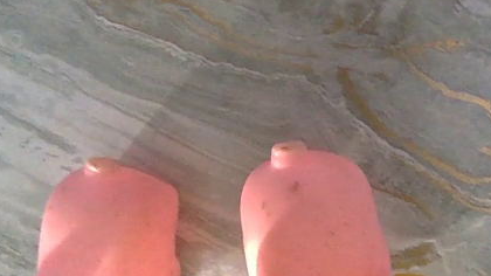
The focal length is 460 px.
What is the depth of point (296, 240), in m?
0.080
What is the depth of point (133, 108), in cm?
12.0
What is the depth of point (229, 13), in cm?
11.4
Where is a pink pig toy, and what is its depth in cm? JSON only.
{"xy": [315, 243], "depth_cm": 7.9}
